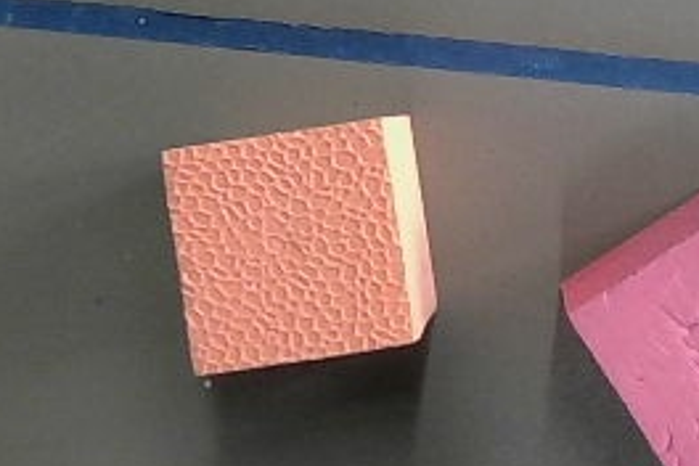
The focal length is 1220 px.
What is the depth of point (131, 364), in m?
0.382
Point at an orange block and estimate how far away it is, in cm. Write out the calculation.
Pixel: (297, 229)
Opposite edges: (284, 132), (318, 357)
Size in the image = √((318 − 284)² + (357 − 132)²) = 228 px
Real size ≈ 5.9 cm
Depth = focal length × real size / size in the image = 1220 × 5.9 / 228 = 31.6 cm
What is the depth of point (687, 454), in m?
0.320
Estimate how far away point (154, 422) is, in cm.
38.3
